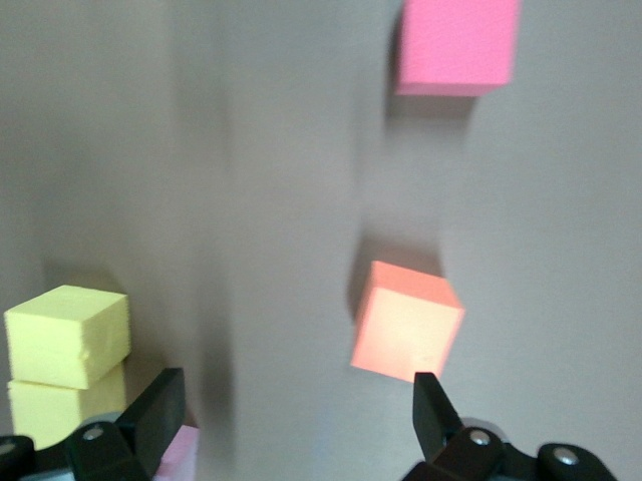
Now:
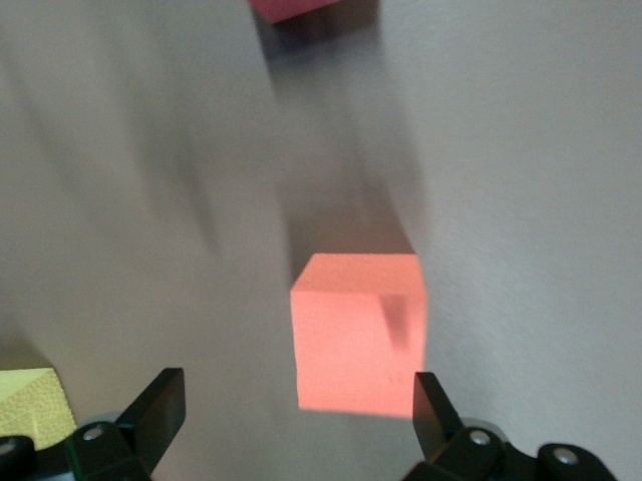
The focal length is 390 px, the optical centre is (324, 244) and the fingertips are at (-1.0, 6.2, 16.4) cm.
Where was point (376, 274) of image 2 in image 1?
[425, 287]
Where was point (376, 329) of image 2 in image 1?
[421, 325]
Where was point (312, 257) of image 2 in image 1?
[374, 262]
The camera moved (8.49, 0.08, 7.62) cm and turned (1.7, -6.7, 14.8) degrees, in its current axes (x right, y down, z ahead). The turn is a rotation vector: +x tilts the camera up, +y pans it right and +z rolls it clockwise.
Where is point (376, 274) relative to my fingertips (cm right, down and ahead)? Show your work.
In image 1: (425, 287)
Lens distortion: small
With the camera's turn undone = (425, 287) rotated by (-1.7, 6.7, -14.8) degrees = (485, 266)
Parallax in x = 485 - 376 = 109 px
Pixels from centre = 485 - 324 = 161 px
Depth = (focal length * move right - pixels from centre * move ahead) / parallax = (390 * 8.49 - 161 * 7.62) / 109 = (3311.1 - 1226.82) / 109 = 2084.28 / 109 = 19.1 cm
Right of the camera = (x - centre x) * depth / focal length = (376 - 324) * 19.1 / 390 = 2.5 cm
Down from the camera = (y - centre y) * depth / focal length = (274 - 244) * 19.1 / 390 = 1.5 cm
From the fingertips = (right, down, depth) - fingertips = (2.5, 1.5, 19.1) - (-1.0, 6.2, 16.4) = (3.5, -4.7, 2.7) cm
Between the fingers? no
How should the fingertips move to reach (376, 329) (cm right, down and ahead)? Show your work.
In image 1: (421, 325)
Lens distortion: small
With the camera's turn undone = (421, 325) rotated by (-1.7, 6.7, -14.8) degrees = (492, 306)
Parallax in x = 492 - 376 = 116 px
Pixels from centre = 492 - 324 = 168 px
Depth = (focal length * move right - pixels from centre * move ahead) / parallax = (390 * 8.49 - 168 * 7.62) / 116 = (3311.1 - 1280.16) / 116 = 2030.94 / 116 = 17.5 cm
Right of the camera = (x - centre x) * depth / focal length = (376 - 324) * 17.5 / 390 = 2.3 cm
Down from the camera = (y - centre y) * depth / focal length = (329 - 244) * 17.5 / 390 = 3.8 cm
From the fingertips = (right, down, depth) - fingertips = (2.3, 3.8, 17.5) - (-1.0, 6.2, 16.4) = (3.3, -2.4, 1.1) cm
Between the fingers? no
